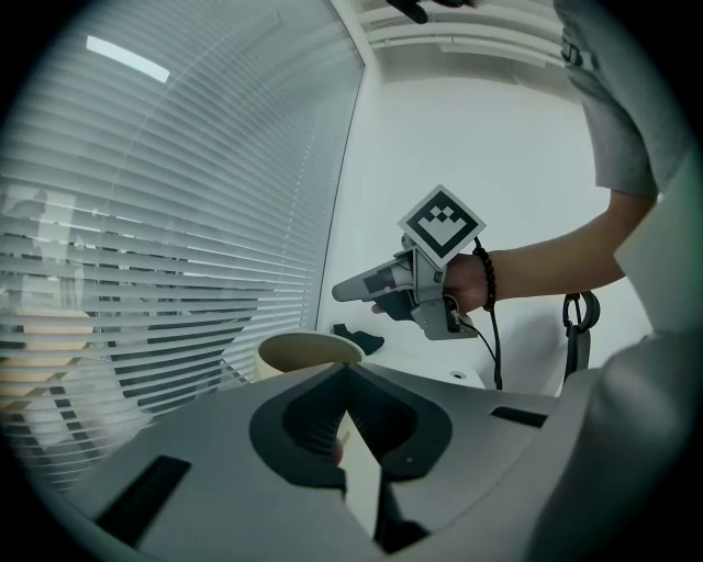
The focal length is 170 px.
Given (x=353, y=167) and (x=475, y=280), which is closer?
(x=475, y=280)

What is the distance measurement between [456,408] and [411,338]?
62.9 centimetres

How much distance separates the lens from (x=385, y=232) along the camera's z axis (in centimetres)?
62.1

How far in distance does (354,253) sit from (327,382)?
1.961 ft

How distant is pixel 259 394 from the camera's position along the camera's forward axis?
0.062 meters

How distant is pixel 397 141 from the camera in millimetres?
595

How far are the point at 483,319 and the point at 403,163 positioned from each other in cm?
71.8

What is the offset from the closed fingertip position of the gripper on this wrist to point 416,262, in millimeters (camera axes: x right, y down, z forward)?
(63, -75, 61)

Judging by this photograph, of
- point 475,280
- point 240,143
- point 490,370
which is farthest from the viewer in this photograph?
point 490,370

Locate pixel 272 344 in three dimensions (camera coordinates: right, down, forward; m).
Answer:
(-0.143, 0.114, 0.279)

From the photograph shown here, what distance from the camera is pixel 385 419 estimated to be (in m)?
0.069

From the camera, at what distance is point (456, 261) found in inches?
6.87

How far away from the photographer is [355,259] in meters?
0.654

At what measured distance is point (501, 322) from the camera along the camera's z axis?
1.696ft

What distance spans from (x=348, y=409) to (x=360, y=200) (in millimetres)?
699

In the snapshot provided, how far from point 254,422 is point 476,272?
0.741 feet

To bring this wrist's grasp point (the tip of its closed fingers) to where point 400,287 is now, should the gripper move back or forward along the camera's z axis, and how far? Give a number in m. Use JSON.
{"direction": "forward", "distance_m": 0.081}

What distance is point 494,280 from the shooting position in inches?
6.23

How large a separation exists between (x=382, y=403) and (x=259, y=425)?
0.184 feet

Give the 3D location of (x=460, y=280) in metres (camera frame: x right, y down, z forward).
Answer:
(0.128, -0.003, 0.173)

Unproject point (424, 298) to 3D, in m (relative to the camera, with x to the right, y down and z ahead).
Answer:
(0.082, 0.017, 0.175)

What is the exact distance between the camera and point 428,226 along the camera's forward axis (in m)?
0.158

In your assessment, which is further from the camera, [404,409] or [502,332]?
[502,332]

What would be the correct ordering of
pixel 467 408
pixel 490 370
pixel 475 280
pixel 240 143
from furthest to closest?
pixel 490 370 → pixel 240 143 → pixel 475 280 → pixel 467 408

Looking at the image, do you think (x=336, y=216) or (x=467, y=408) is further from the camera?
(x=336, y=216)

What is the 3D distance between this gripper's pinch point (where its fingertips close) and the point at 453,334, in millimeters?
131

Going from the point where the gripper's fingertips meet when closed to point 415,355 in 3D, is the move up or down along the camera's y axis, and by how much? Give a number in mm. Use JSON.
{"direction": "down", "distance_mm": 241}
